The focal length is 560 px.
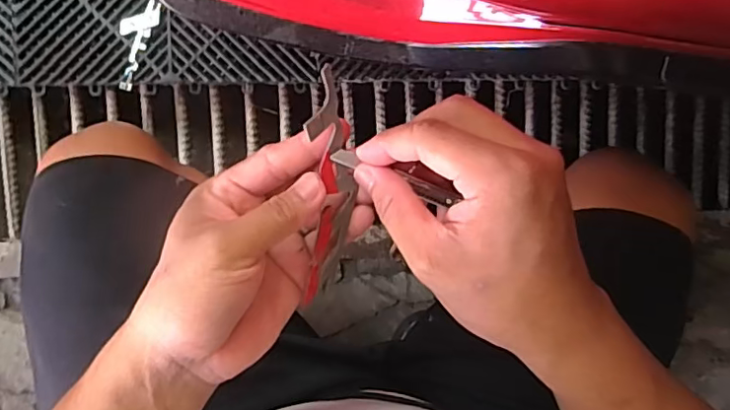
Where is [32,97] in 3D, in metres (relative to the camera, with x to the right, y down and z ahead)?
(-0.452, -0.147, 0.761)

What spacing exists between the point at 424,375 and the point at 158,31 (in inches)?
23.00

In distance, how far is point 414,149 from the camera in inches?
10.54

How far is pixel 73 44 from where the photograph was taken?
75.6 cm

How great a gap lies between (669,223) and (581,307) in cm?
27.2

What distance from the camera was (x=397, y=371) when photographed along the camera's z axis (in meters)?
0.492

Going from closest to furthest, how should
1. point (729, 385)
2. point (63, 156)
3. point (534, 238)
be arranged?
point (534, 238) → point (63, 156) → point (729, 385)

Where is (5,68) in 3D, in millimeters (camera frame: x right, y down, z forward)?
(-479, -182, 747)

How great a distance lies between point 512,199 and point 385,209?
0.069 metres

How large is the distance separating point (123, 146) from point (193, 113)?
0.313 m

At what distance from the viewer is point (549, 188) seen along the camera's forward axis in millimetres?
252

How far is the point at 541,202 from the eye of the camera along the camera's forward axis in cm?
25.0

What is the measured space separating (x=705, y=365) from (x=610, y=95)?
1.464ft

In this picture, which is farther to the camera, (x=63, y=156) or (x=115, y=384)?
(x=63, y=156)

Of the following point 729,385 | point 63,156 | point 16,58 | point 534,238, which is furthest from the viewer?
point 729,385

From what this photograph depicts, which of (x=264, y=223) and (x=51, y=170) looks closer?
(x=264, y=223)

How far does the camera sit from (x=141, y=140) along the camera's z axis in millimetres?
505

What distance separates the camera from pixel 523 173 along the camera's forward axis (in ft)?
0.800

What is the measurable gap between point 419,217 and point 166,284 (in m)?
0.132

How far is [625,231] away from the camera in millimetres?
506

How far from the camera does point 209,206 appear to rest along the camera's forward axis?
308mm

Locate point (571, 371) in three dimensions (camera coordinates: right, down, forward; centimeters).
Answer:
(10.1, 8.1, 27.3)

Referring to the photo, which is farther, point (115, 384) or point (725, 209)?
point (725, 209)
